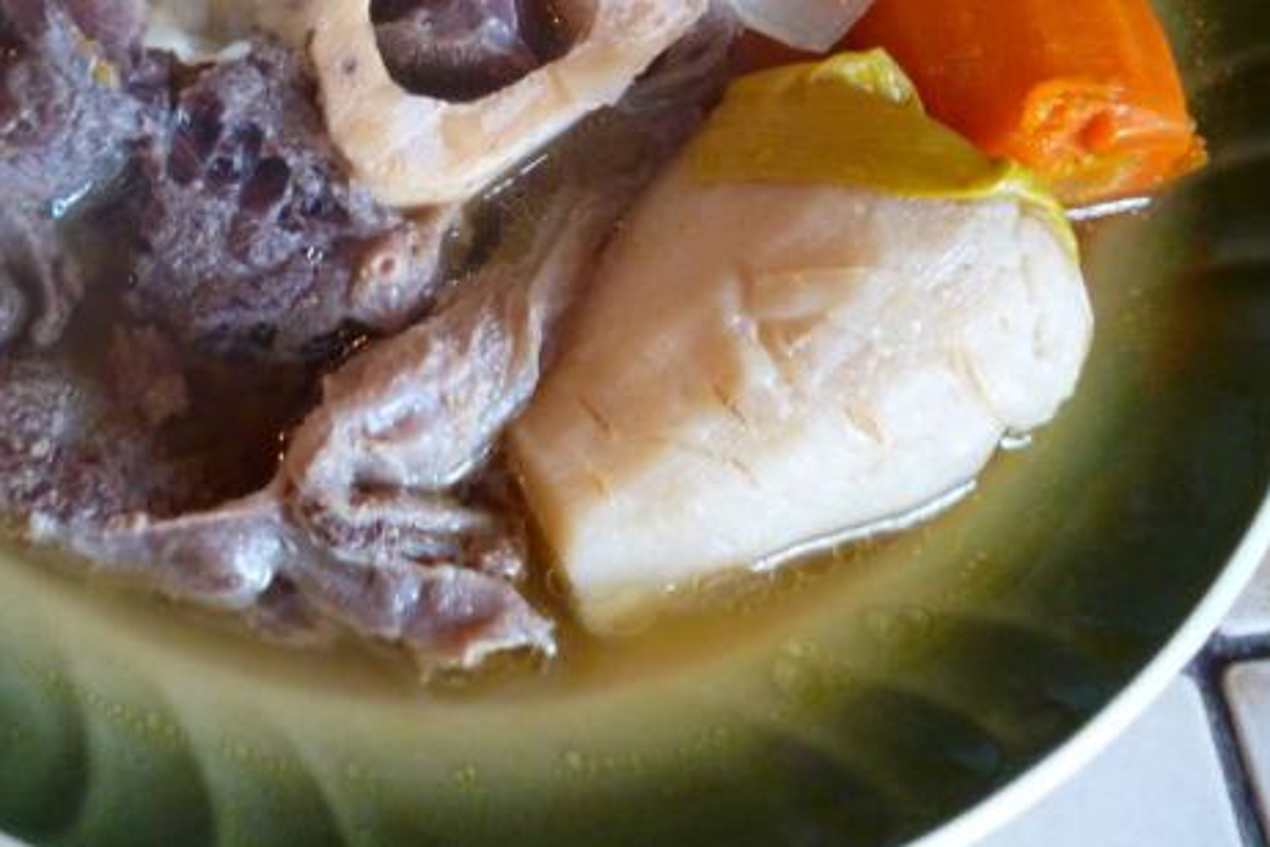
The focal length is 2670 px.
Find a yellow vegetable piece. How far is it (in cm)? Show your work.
Position in the image: (850, 138)
Opposite edges: (713, 111), (1059, 204)
Span in the image = √((1059 − 713)² + (204 − 111)²) = 358 px
True span ≈ 4.6 cm
Distance = focal length × true span ÷ span in the image = 2670 × 4.6 ÷ 358 = 34.3 cm
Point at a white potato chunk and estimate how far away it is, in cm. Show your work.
Position in the image: (787, 378)
Opposite edges: (529, 493), (1067, 251)
Span in the image = √((1067 − 529)² + (493 − 251)²) = 590 px
True span ≈ 7.4 cm
Distance = focal length × true span ÷ span in the image = 2670 × 7.4 ÷ 590 = 33.5 cm
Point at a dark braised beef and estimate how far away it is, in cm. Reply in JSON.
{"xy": [213, 290], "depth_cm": 35.5}
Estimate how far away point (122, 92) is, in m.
0.35
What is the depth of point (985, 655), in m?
0.33
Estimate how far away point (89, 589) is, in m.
0.34
